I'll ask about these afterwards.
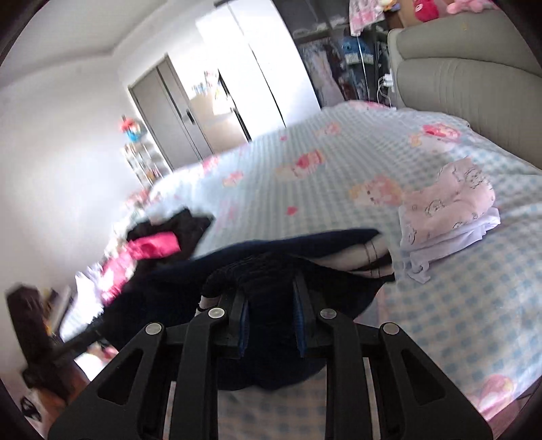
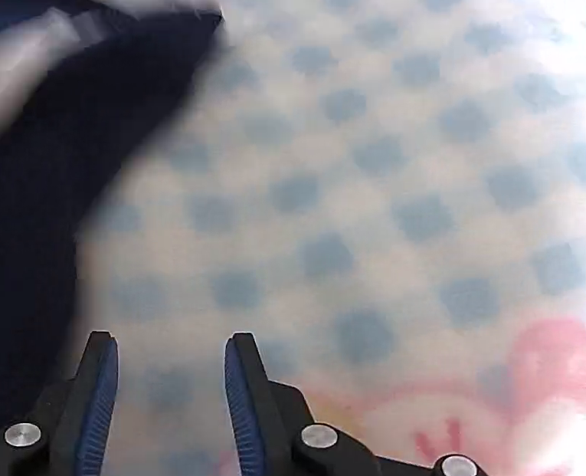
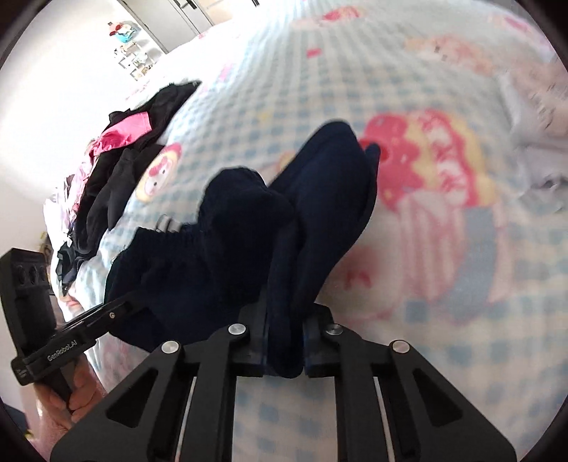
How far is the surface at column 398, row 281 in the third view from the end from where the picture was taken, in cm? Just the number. 29.9
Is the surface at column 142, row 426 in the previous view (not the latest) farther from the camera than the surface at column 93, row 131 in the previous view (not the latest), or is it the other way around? surface at column 93, row 131 in the previous view (not the latest)
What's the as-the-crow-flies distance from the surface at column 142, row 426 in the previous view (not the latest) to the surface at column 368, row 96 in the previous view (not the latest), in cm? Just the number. 14.2
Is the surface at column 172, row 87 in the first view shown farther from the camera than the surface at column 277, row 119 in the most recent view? Yes.
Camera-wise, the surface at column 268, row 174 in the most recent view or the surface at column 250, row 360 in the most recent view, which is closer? surface at column 250, row 360 in the most recent view
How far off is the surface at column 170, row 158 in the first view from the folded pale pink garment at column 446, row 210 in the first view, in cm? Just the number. 342.6
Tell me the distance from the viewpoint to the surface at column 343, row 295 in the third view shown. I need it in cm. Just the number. 13.1
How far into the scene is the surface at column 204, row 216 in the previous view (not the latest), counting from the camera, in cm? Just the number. 16.1
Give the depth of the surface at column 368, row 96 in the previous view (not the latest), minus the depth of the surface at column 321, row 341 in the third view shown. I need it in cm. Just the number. 10.3
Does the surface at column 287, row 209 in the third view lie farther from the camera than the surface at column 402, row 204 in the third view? No.
